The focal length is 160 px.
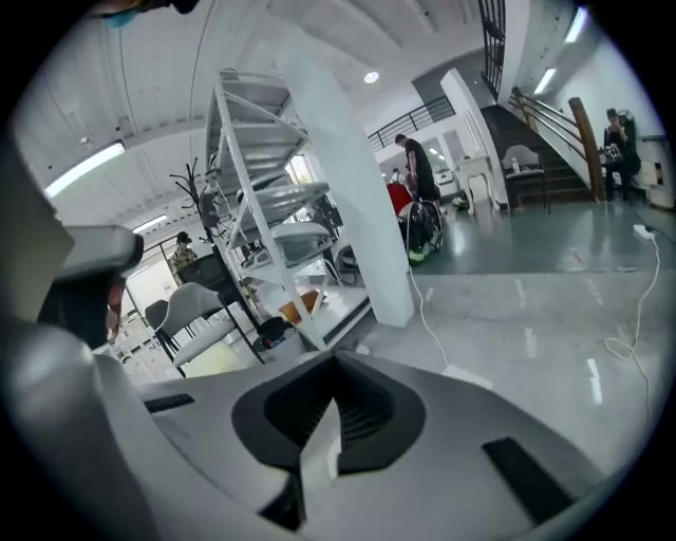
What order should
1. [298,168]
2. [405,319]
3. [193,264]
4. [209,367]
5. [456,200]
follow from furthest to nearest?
[298,168]
[456,200]
[193,264]
[405,319]
[209,367]

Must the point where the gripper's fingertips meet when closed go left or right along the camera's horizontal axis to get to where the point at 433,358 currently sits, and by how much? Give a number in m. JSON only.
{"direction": "right", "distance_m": 0.455}

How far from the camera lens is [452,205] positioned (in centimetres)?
223.6

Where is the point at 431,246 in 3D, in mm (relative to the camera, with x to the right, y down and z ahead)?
(628, -151, 965)

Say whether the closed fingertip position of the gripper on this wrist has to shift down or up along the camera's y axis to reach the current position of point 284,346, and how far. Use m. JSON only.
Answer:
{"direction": "down", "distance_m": 0.349}

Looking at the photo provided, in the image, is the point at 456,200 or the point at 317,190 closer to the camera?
the point at 317,190

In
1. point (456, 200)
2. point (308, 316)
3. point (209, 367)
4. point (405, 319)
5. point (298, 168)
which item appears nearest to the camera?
point (209, 367)

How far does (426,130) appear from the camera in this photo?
359.5 cm

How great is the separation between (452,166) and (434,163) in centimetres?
59.1

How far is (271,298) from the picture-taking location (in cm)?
149.5

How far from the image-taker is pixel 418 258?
90.7 cm

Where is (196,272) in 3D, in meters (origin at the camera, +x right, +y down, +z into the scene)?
(-1.323, 0.025, 1.222)

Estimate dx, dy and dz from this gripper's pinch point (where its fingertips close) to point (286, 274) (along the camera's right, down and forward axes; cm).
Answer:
(-21.5, -3.2, 57.9)

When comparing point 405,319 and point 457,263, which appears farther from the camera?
point 405,319

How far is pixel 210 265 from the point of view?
1.320 meters

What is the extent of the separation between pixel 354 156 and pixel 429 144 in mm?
5307

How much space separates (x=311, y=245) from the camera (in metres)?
0.840

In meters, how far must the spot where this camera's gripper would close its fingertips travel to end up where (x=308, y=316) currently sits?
0.685

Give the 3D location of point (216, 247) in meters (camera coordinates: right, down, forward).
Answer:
(-0.915, -0.164, 1.031)

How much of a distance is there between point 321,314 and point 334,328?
0.666 feet

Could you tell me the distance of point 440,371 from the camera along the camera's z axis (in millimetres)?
544

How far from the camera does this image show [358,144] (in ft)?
2.307

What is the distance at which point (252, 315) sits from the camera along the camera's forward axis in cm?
122.0

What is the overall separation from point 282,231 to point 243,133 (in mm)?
579

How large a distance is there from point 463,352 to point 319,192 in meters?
1.217

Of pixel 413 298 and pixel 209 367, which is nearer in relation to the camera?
pixel 209 367

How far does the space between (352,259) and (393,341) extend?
67.2cm
